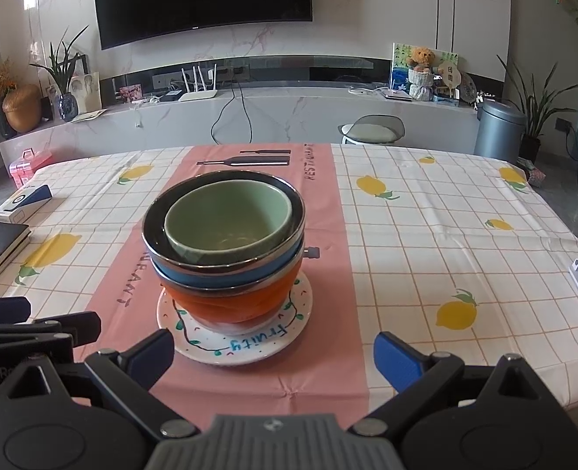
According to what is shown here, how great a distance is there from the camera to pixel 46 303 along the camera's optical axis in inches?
12.27

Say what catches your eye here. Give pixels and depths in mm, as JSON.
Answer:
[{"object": "blue bowl", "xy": [232, 273], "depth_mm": 209}, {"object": "checked lemon tablecloth", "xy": [433, 240], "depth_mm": 400}, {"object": "green bowl", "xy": [228, 219], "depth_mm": 281}, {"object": "orange bowl", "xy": [237, 300], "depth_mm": 223}, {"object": "white plate", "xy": [245, 342], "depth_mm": 266}]

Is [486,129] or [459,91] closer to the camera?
[486,129]

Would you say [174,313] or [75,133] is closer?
[174,313]

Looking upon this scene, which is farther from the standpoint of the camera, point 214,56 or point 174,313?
point 214,56

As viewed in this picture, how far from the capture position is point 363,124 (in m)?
1.268

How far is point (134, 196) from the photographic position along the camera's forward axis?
1.678 ft

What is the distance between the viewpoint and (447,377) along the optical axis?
7.4 centimetres

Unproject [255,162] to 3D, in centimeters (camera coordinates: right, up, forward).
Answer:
(-6.1, 13.3, 59.3)

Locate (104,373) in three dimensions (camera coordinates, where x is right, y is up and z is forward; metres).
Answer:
(-0.048, -0.036, 0.071)

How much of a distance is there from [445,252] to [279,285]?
251mm

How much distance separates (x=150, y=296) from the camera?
1.068 ft

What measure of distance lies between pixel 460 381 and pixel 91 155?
2114mm

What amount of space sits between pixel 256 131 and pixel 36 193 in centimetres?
125.3

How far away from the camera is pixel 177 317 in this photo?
0.285 meters

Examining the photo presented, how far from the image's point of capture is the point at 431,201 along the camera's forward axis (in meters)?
0.482

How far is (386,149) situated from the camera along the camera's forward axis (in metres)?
0.654

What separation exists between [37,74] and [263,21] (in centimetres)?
161.3
